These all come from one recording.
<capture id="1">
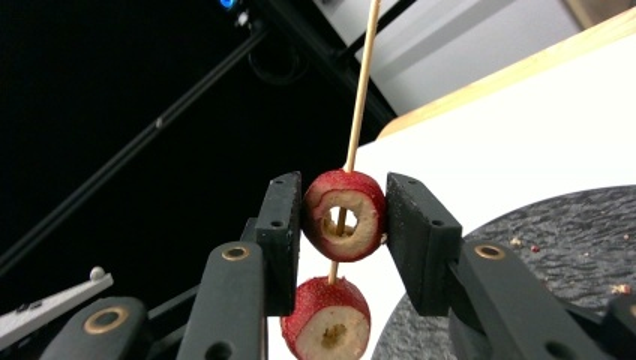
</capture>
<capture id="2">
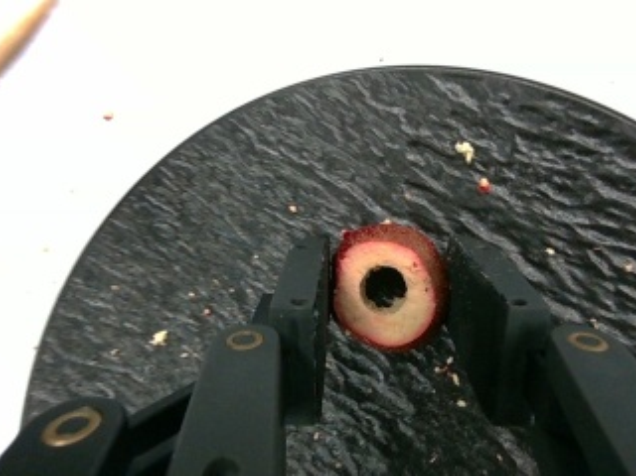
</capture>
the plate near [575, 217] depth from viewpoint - 4 inches
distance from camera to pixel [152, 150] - 6 inches
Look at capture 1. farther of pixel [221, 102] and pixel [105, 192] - pixel [221, 102]
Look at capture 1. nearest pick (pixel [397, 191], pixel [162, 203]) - pixel [397, 191]
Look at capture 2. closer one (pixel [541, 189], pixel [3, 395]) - pixel [541, 189]
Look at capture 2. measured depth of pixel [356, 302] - 3 inches
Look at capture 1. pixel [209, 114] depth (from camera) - 51 inches
